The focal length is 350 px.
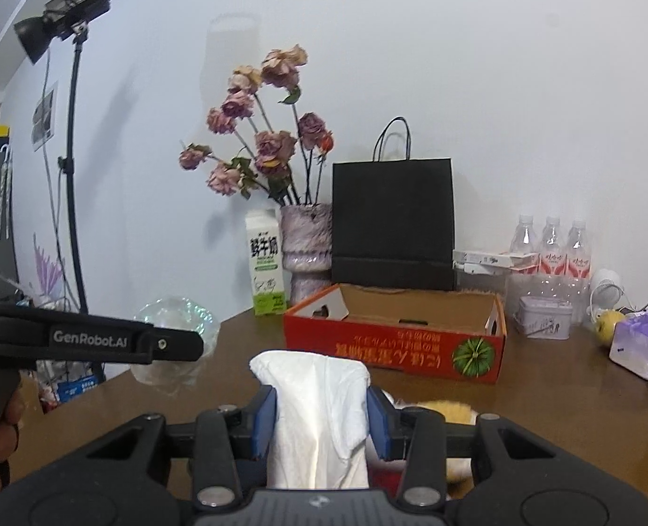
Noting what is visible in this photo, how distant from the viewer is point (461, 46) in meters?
0.654

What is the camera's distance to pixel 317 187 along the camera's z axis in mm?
866

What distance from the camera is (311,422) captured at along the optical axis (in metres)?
0.116

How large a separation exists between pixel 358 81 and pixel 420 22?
0.740 ft

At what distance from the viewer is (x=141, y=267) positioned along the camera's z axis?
118.9 centimetres

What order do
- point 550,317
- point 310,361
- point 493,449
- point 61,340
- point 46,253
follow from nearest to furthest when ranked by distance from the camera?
point 493,449 < point 61,340 < point 310,361 < point 550,317 < point 46,253

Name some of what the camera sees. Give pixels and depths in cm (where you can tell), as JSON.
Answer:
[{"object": "plush toy", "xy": [442, 407]}, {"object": "folded white cloth", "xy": [320, 419], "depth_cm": 11.7}, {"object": "red box", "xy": [395, 334], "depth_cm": 46.0}, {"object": "plastic bag", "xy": [178, 315], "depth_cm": 20.8}]

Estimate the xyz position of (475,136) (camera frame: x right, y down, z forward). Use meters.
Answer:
(0.329, -0.287, 0.685)

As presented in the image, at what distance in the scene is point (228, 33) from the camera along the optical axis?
892mm

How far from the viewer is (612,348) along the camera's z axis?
42.4 centimetres

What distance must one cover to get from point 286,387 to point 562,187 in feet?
2.468

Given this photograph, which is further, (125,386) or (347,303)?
(347,303)

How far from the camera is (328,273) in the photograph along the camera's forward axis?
2.569ft

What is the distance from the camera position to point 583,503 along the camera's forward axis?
0.125ft

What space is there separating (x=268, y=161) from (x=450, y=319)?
0.471 m

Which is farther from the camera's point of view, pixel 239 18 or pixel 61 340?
pixel 239 18

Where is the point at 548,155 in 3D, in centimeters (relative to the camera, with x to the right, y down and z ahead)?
(48.0, -25.1, 62.1)

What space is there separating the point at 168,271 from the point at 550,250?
112.6 cm
